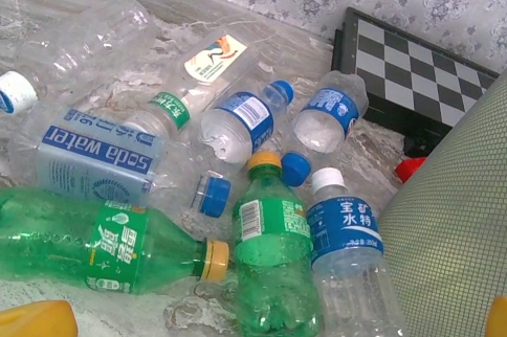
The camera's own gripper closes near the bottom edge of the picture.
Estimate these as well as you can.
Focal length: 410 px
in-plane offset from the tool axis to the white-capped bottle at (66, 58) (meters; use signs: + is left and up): +0.179, +0.007
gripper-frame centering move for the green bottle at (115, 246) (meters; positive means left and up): +0.103, -0.085
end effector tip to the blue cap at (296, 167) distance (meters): 0.293
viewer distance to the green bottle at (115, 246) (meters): 0.259
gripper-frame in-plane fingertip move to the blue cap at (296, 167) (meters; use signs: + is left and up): -0.017, -0.093
